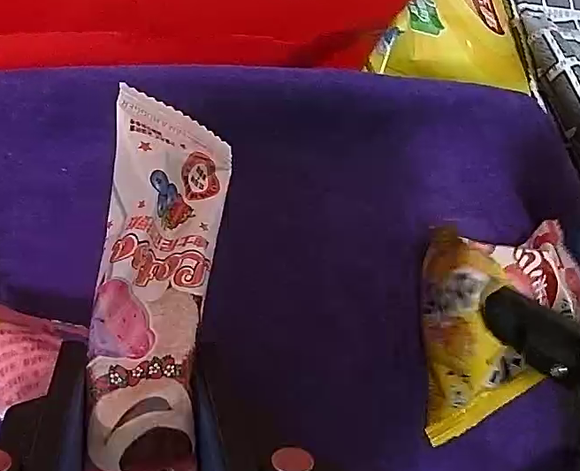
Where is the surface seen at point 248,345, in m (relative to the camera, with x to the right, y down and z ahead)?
(-0.014, 0.040, 0.194)

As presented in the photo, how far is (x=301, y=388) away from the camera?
196 millimetres

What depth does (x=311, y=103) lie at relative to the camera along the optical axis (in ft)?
0.750

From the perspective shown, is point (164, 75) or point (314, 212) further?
point (314, 212)

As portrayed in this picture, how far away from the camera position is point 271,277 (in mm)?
210

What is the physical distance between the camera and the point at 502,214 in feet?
0.897

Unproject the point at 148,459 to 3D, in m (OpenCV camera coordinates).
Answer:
(-0.025, 0.044, 0.097)

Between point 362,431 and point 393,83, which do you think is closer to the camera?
point 362,431

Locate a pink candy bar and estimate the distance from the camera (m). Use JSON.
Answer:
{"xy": [151, 341], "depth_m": 0.104}

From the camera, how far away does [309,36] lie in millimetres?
210

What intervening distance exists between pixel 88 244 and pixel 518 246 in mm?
207

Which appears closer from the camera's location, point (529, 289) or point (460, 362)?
point (460, 362)

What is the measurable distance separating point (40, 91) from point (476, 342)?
18.3 centimetres

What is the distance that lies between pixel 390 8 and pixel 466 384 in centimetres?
15.0

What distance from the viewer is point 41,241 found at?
0.178 metres

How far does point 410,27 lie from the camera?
259 mm

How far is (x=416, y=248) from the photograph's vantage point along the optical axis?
24.3 cm
